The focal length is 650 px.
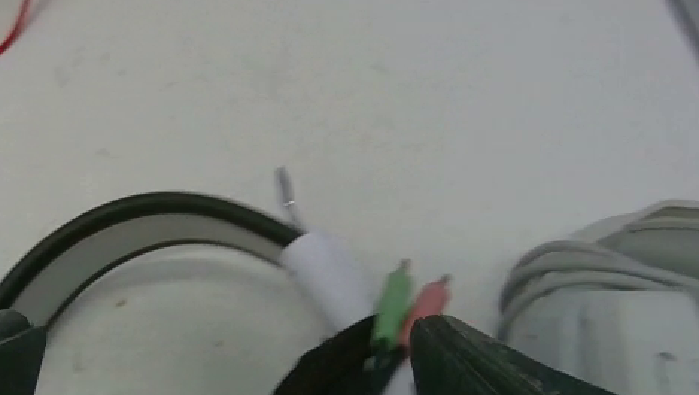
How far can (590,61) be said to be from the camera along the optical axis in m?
0.38

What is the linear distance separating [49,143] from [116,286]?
0.08m

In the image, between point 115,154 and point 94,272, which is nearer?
point 94,272

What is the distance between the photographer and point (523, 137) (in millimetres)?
340

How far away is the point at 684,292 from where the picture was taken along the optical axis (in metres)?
0.19

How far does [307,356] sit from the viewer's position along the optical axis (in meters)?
0.18

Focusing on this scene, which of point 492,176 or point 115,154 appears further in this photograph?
point 492,176

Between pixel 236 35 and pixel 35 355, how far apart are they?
23.4 cm

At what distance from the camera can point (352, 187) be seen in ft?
0.99

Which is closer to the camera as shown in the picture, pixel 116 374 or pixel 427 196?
pixel 116 374

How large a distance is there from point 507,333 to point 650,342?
0.06 meters

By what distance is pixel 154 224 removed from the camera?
0.22m

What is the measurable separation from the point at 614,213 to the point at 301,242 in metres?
0.18

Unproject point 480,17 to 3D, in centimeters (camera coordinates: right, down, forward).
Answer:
(7.0, -9.9, 38.2)

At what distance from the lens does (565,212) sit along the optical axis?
1.054 feet

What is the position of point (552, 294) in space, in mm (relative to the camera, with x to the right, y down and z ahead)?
(65, 32, 223)

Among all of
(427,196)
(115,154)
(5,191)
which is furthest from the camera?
(427,196)

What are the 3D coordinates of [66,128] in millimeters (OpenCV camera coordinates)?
(-130, -32, 285)

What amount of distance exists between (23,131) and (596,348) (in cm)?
24.6

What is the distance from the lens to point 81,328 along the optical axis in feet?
0.78

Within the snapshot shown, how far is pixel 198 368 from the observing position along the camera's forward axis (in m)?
0.24

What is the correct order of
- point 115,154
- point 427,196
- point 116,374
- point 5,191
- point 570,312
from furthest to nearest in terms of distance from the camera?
point 427,196, point 115,154, point 5,191, point 116,374, point 570,312

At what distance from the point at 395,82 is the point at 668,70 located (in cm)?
15.5
